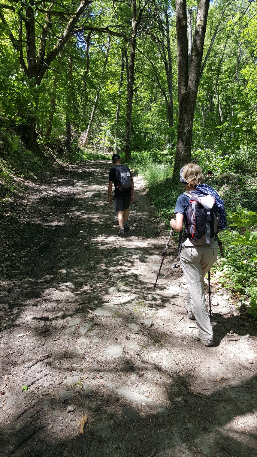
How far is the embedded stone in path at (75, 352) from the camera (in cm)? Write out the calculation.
Edges: (68, 352), (83, 352)
Physical size ≈ 16.6 cm
Size in the image = 83 - 68 = 15 px
Focal length ≈ 240 px
Depth = focal length × physical size / size in the image = 240 × 16.6 / 15 = 265.6 cm
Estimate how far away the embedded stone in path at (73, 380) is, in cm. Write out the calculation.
Edges: (64, 382), (80, 379)
Physical size ≈ 16.1 cm
Size in the image = √((80 - 64)² + (382 - 379)²) = 16 px
Depth = focal length × physical size / size in the image = 240 × 16.1 / 16 = 241.5 cm
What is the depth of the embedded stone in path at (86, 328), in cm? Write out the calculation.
Edges: (79, 333), (93, 321)
Physical size ≈ 22.5 cm
Size in the image = √((93 - 79)² + (333 - 321)²) = 18 px
Depth = focal length × physical size / size in the image = 240 × 22.5 / 18 = 300.0 cm
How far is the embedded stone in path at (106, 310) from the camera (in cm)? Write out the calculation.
Edges: (94, 311), (117, 309)
Physical size ≈ 32.6 cm
Size in the image = √((117 - 94)² + (311 - 309)²) = 23 px
Depth = focal length × physical size / size in the image = 240 × 32.6 / 23 = 340.2 cm
